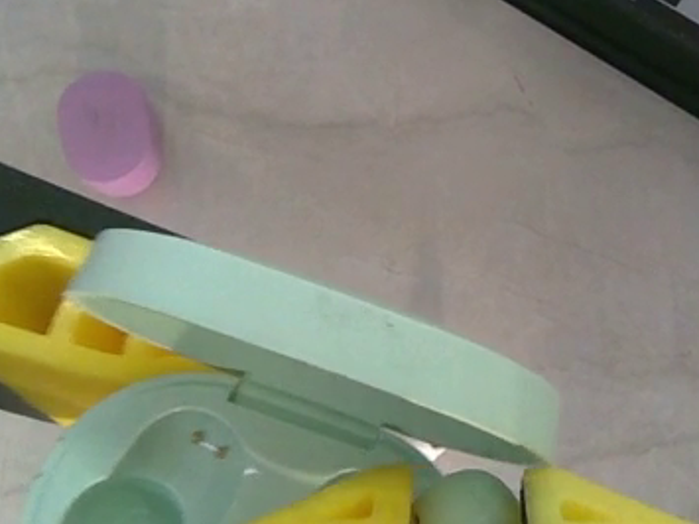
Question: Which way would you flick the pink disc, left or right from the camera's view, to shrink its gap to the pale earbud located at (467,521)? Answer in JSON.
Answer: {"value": "right"}

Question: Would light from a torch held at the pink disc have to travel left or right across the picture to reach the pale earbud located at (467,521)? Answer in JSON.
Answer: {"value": "right"}

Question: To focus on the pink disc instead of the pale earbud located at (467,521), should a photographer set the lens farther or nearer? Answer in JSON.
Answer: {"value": "farther"}

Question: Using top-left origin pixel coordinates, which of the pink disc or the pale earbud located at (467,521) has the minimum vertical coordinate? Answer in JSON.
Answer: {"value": "the pink disc"}

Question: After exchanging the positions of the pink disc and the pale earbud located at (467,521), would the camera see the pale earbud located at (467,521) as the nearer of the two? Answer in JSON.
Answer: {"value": "no"}

